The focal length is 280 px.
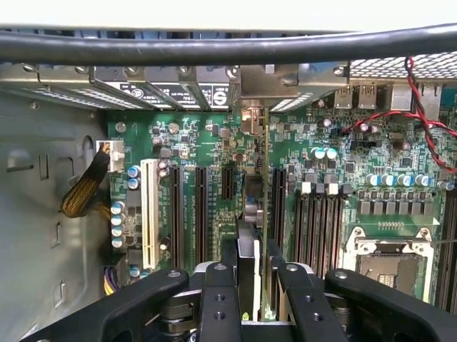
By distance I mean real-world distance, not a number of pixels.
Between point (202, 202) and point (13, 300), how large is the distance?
12.8 centimetres

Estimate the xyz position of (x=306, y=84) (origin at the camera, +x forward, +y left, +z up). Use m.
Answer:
(0.112, -0.031, 0.036)

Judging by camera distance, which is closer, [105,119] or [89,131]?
[89,131]

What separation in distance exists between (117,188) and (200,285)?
0.149 metres

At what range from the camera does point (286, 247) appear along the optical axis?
0.232 m

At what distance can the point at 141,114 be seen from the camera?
22.2 centimetres

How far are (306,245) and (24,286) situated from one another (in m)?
0.191

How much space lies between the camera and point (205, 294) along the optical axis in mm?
90

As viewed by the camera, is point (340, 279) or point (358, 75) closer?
point (340, 279)

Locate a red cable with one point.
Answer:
(422, 114)

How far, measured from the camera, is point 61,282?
17.8cm

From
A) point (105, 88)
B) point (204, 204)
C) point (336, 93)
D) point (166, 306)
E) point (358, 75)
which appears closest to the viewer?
point (166, 306)

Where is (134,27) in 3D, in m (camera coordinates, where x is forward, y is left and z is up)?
(0.070, 0.023, 0.037)

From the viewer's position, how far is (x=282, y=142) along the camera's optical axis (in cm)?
22.4

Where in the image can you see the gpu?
(265,185)

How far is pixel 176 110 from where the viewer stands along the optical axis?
0.730 feet

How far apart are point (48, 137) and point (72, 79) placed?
68mm

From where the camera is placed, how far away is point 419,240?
0.749 feet

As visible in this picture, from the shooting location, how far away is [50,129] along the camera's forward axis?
6.42 inches

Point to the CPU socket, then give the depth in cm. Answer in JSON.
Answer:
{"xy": [389, 255], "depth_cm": 23.1}
